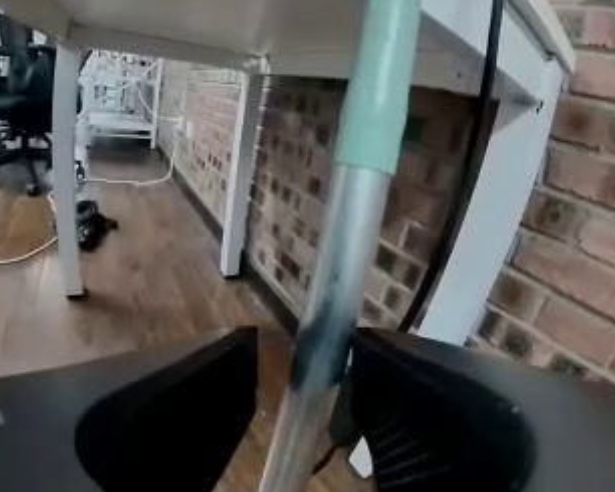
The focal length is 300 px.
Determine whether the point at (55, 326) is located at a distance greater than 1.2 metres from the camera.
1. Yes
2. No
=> 2
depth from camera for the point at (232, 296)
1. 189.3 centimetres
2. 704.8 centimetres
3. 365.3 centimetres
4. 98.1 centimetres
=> 4
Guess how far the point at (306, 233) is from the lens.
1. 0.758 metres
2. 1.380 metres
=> 1
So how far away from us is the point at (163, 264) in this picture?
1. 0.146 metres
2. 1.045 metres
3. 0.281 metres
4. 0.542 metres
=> 2
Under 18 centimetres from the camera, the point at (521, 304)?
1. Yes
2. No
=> 2
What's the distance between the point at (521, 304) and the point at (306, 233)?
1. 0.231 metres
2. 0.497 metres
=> 2
